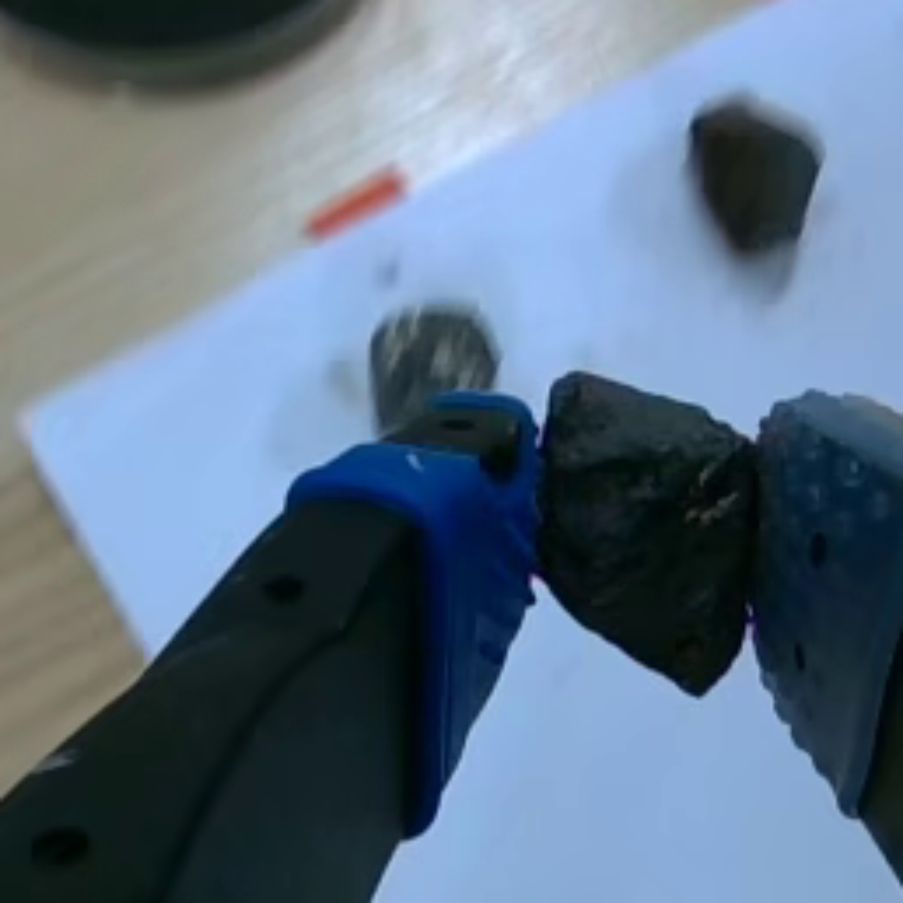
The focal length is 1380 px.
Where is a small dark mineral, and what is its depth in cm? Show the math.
Location: (645, 484)
Endpoints: (637, 659), (655, 397)
Size in pixels = sqrt((655 - 637)^2 + (659 - 397)^2) = 263 px
Physical size ≈ 2.8 cm
Distance from the camera = focal length * physical size / size in pixels = 1380 * 2.8 / 263 = 14.7 cm
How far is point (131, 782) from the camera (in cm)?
8.3
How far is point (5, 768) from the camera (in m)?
0.21
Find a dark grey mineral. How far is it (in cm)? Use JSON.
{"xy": [435, 348], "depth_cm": 21.6}
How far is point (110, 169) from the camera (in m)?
0.25
